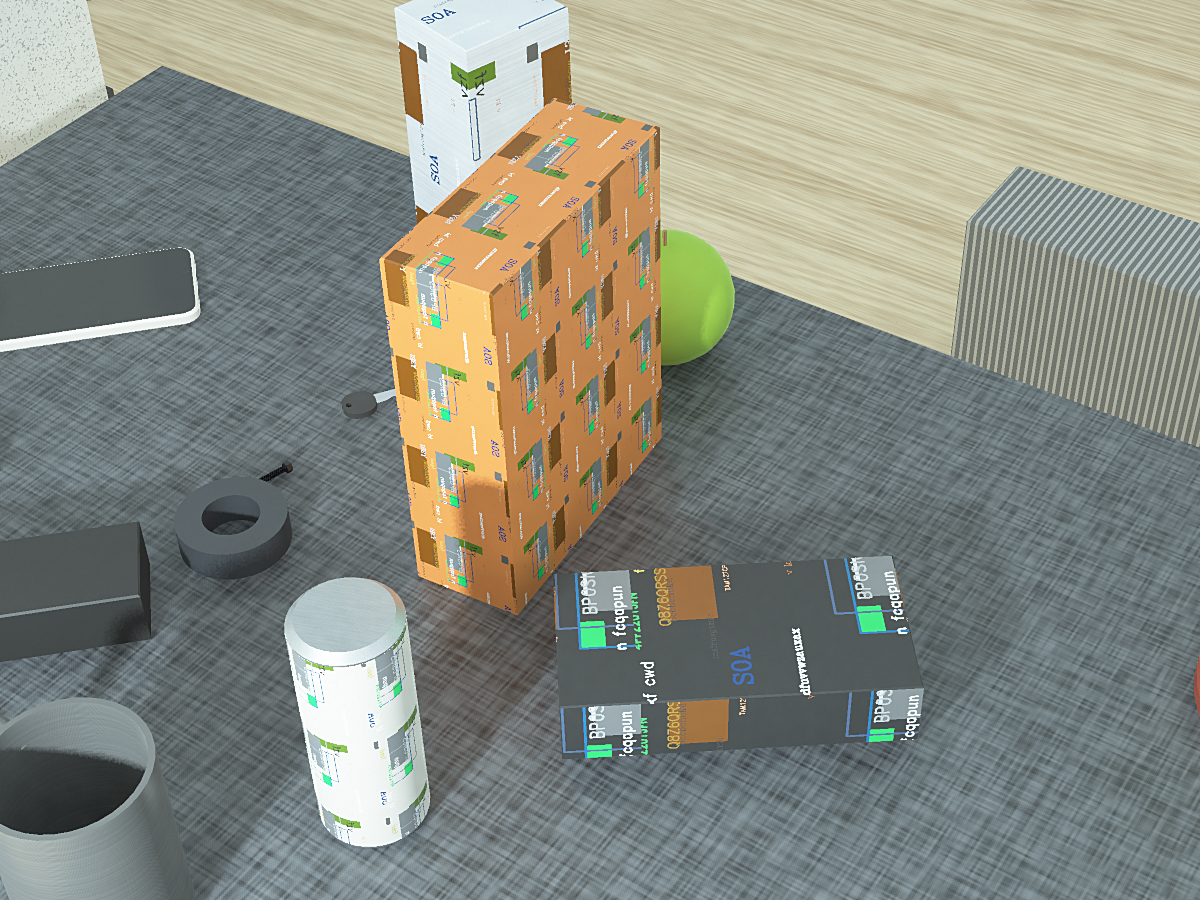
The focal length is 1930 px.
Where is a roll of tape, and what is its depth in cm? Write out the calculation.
Position in the image: (238, 547)
Edges: (177, 540), (288, 515)
Size in the image = sqrt((288 - 177)**2 + (540 - 515)**2) = 114 px
Physical size ~ 6.1 cm
Depth = focal length * physical size / size in the image = 1930 * 6.1 / 114 = 103.3 cm
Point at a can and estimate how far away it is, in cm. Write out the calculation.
Position in the image: (359, 710)
Edges: (301, 720), (417, 704)
Size in the image = sqrt((417 - 301)**2 + (720 - 704)**2) = 117 px
Physical size ~ 5.2 cm
Depth = focal length * physical size / size in the image = 1930 * 5.2 / 117 = 85.8 cm
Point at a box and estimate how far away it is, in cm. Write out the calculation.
Position in the image: (734, 657)
Edges: (557, 666), (913, 647)
Size in the image = sqrt((913 - 557)**2 + (666 - 647)**2) = 357 px
Physical size ~ 17.4 cm
Depth = focal length * physical size / size in the image = 1930 * 17.4 / 357 = 94.1 cm
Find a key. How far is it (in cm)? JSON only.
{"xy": [365, 403], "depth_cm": 115.0}
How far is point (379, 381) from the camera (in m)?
1.171
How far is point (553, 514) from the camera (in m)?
1.020
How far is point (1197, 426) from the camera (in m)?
2.200
